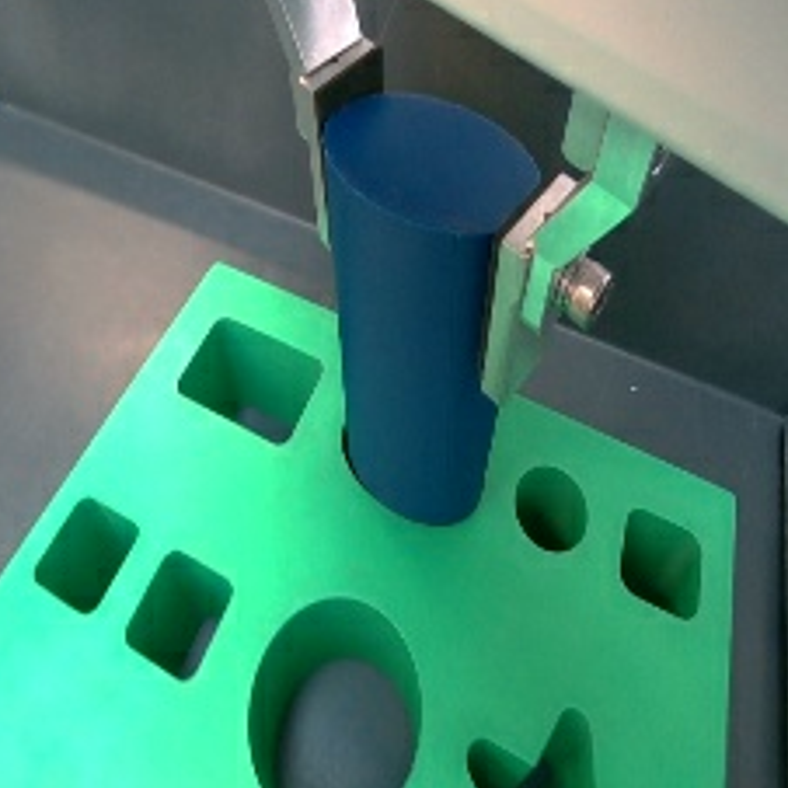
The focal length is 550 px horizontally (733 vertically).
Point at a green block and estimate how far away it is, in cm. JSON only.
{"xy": [88, 709], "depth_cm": 16.2}
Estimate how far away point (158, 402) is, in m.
0.213
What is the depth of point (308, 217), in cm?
33.2
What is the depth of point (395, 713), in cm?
20.8
